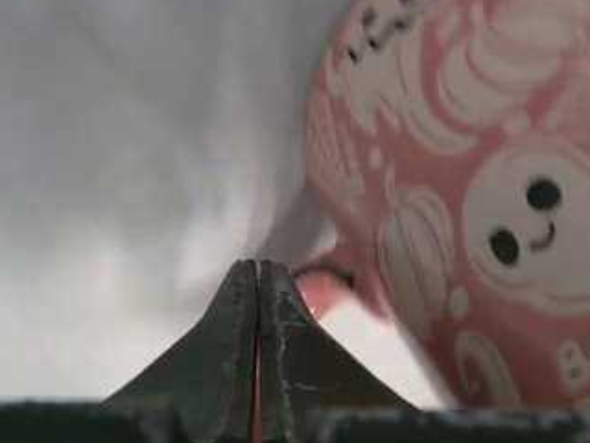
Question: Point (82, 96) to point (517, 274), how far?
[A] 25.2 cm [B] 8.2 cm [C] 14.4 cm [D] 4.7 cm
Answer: [B] 8.2 cm

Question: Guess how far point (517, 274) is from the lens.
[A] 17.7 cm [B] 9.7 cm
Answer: [B] 9.7 cm

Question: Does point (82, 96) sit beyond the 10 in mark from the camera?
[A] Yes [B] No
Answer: [B] No

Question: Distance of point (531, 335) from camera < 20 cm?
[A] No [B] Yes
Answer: [B] Yes

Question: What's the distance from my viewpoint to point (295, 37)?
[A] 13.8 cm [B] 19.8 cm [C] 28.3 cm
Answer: [A] 13.8 cm

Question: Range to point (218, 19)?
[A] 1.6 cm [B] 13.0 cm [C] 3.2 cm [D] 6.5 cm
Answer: [B] 13.0 cm

